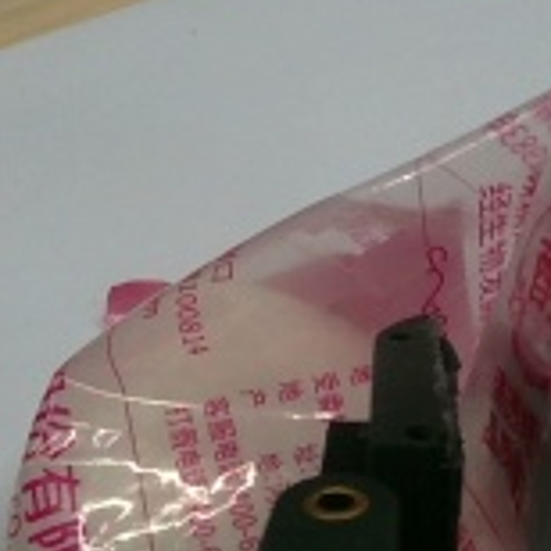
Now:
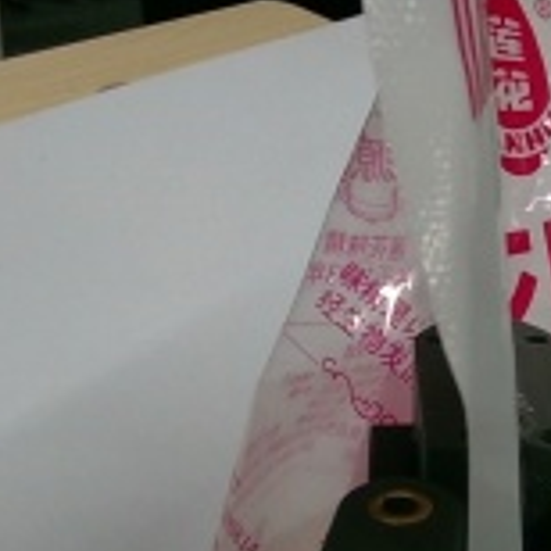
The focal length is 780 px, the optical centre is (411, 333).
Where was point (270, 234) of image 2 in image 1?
[472, 101]
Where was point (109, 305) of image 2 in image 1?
[285, 195]
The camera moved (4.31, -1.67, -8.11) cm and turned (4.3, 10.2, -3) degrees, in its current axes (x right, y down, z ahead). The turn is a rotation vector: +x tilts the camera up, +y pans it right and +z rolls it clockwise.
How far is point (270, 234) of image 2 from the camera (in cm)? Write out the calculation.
Same point in image 1: (472, 101)
Lens distortion: small
Corrected for the turn = (472, 101) rotated by (-4.3, -10.2, 3) degrees = (343, 163)
Disparity in x = 343 - 270 = 73 px
Pixels from centre = 343 - 411 = -68 px
Depth = (focal length * move right - pixels from centre * move ahead) / disparity = (780 * 4.31 - (-68) * (-8.11)) / 73 = (3361.8 - 551.48) / 73 = 2810.32 / 73 = 38.5 cm
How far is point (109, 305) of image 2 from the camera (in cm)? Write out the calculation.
Same point in image 1: (285, 195)
Lens distortion: small
Corrected for the turn = (285, 195) rotated by (-4.3, -10.2, 3) degrees = (145, 240)
Disparity in y = 240 - 305 = -65 px
Pixels from centre = 240 - 333 = -93 px
Depth = (focal length * move down - pixels from centre * move ahead) / disparity = (780 * (-1.67) - (-93) * (-8.11)) / (-65) = (-1302.6 - 754.23) / (-65) = -2056.83 / (-65) = 31.6 cm
